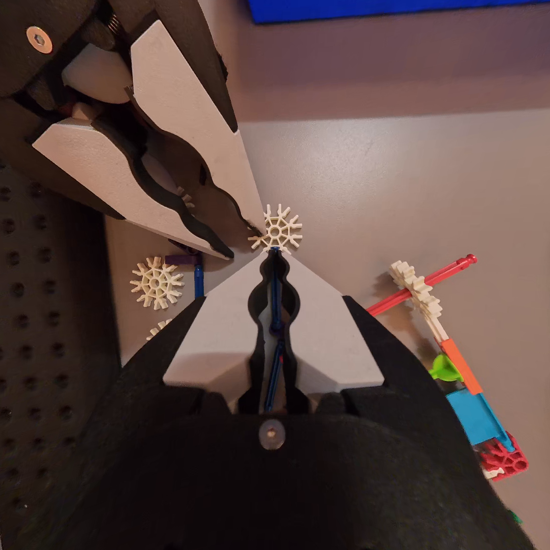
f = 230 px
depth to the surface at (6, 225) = 15.5 centimeters.
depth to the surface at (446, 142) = 15.2 centimeters.
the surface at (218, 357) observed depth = 7.0 centimeters.
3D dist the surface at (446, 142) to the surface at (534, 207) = 6.9 centimeters.
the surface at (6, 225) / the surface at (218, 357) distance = 19.3 centimeters.
